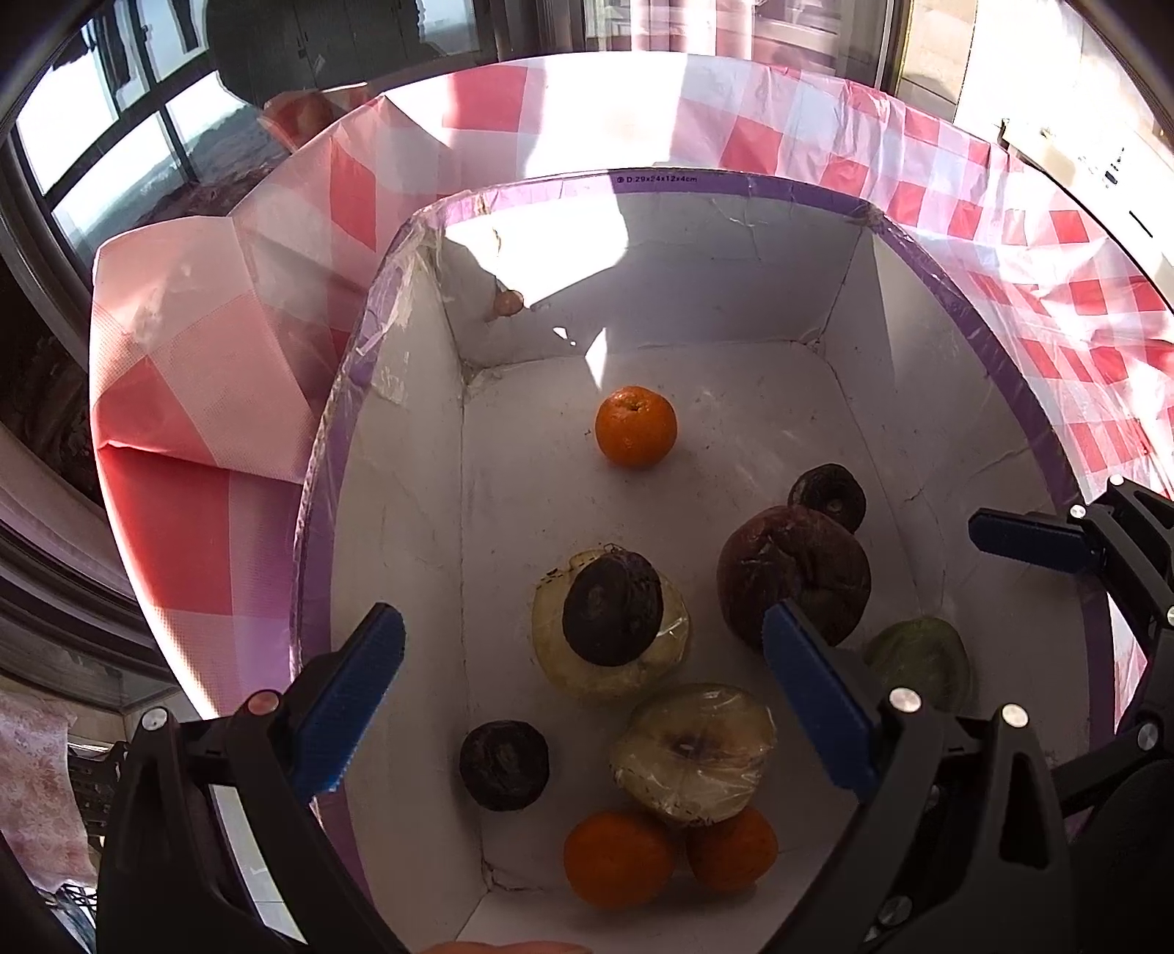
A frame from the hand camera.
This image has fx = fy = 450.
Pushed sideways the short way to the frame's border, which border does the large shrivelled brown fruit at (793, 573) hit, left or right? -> Right.
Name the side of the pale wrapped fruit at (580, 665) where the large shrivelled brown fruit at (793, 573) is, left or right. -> Right.
